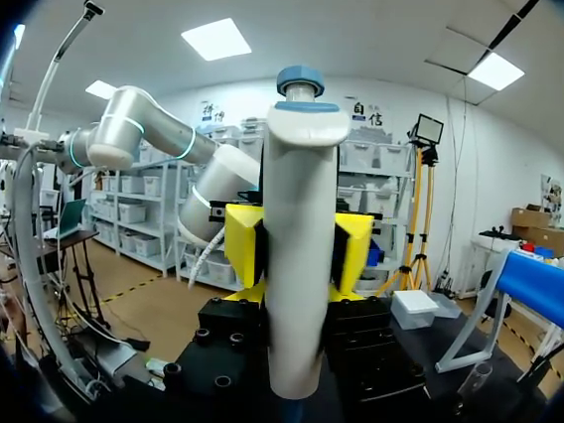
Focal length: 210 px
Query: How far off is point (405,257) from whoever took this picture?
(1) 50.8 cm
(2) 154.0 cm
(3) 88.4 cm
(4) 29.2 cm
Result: 2
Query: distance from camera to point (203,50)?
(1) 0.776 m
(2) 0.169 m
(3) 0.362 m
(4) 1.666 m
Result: 4
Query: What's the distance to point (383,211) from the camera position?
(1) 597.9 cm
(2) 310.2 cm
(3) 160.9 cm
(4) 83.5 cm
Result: 3
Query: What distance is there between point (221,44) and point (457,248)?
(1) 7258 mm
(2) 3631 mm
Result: 2
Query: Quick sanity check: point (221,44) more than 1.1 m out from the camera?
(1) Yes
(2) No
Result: 1
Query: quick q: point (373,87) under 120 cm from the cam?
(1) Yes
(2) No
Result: 2
